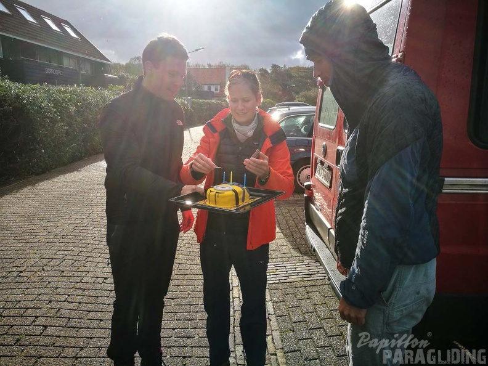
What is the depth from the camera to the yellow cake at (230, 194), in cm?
202.7
